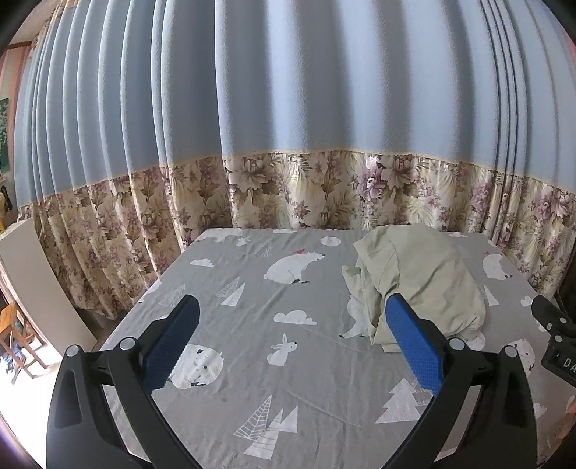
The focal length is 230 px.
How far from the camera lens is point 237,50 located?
1.719 feet

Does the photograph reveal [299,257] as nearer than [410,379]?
No

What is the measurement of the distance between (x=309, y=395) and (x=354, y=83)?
0.80 m

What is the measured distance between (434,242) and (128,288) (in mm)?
1460

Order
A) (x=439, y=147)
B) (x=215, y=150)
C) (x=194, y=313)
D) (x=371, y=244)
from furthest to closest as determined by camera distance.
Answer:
(x=215, y=150), (x=439, y=147), (x=371, y=244), (x=194, y=313)

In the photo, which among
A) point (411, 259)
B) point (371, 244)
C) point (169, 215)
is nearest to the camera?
point (411, 259)

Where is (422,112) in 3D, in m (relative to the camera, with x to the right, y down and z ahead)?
(0.435, -0.394, 0.563)

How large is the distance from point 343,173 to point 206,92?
21.80 inches

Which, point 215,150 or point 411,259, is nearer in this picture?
point 411,259

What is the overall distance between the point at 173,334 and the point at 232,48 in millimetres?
759

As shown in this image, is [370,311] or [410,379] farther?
[370,311]

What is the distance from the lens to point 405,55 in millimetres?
486

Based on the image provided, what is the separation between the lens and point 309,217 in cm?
73.0

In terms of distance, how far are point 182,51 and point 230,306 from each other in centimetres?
76.6

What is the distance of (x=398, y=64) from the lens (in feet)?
1.64

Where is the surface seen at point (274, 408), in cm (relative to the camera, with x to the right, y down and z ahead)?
(-2.0, 24.2, 24.8)

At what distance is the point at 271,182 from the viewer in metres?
0.79

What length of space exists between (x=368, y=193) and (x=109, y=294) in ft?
5.37

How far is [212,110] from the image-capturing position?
67.0 centimetres

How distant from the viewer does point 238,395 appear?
0.879 ft

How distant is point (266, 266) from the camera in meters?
0.57

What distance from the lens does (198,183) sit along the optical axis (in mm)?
751

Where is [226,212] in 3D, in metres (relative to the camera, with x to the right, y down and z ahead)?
(-0.251, -0.090, 0.899)
